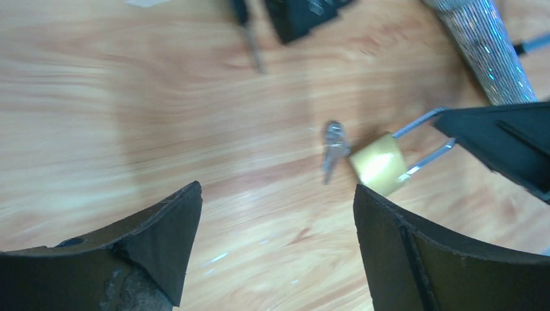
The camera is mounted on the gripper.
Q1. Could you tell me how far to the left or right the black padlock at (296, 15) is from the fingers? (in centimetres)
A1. right: 1.2cm

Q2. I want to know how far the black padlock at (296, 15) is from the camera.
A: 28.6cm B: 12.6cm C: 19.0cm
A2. C

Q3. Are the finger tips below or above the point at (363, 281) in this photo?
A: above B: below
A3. A

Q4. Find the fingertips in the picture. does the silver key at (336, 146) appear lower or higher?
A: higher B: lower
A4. A

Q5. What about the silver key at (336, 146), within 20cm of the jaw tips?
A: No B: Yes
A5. B

